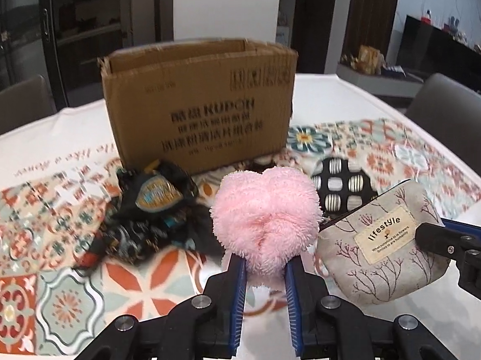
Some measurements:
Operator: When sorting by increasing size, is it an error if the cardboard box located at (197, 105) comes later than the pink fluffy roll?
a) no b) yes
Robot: a
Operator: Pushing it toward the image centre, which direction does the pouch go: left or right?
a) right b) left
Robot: b
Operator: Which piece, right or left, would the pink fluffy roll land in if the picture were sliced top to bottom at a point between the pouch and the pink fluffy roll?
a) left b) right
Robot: a
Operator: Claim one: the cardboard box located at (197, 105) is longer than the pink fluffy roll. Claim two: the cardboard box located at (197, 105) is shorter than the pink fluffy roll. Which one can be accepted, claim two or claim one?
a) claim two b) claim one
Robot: b
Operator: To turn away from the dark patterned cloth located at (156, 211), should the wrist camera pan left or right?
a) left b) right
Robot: b
